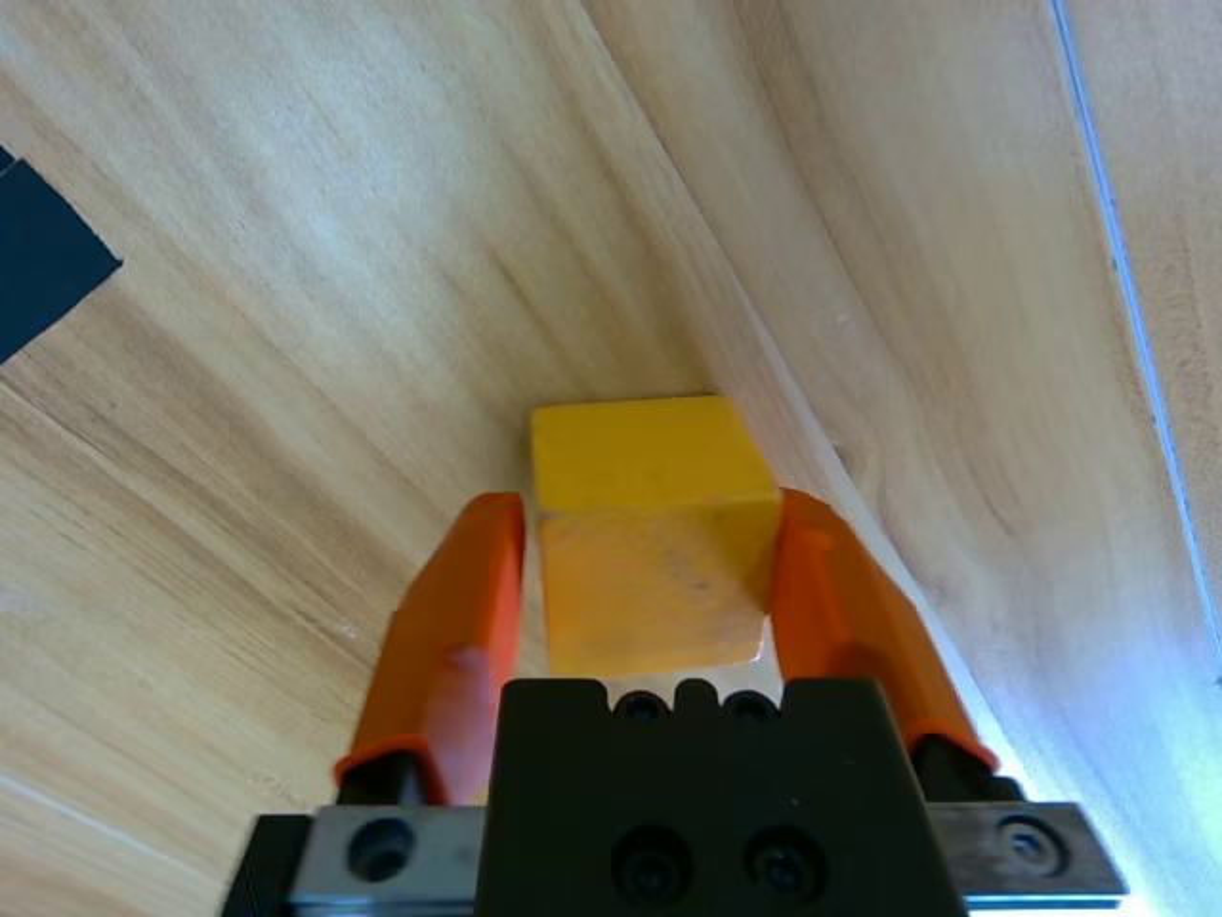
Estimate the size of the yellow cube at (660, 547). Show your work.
Real size ≈ 5.2 cm
Edge pixels: (651, 400), (669, 668)
Size in the image = √((669 - 651)² + (668 - 400)²) = 269 px
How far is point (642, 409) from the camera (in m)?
0.148
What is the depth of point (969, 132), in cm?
13.3
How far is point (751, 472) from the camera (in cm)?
12.8
